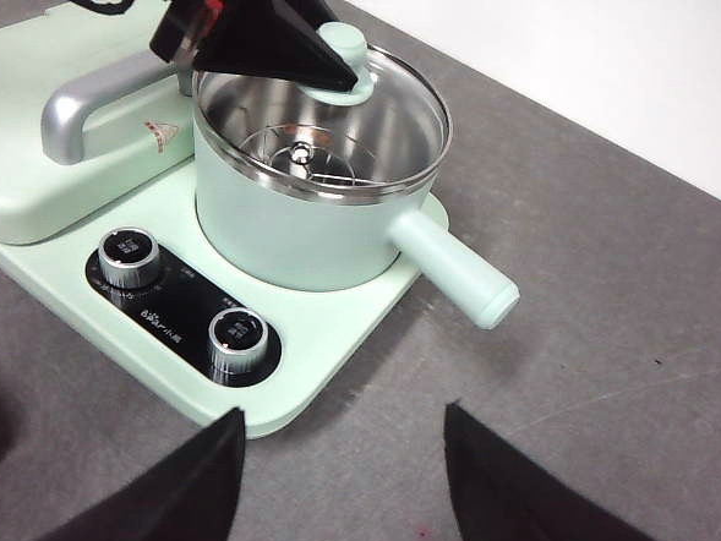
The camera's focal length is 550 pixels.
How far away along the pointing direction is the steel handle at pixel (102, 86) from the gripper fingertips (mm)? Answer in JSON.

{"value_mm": 248}

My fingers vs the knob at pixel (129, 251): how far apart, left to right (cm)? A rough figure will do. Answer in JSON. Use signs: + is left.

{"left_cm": 13}

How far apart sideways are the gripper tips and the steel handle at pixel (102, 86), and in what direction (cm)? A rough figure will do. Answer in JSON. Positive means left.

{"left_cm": 14}

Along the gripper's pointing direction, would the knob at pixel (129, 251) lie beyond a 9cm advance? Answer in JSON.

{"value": true}

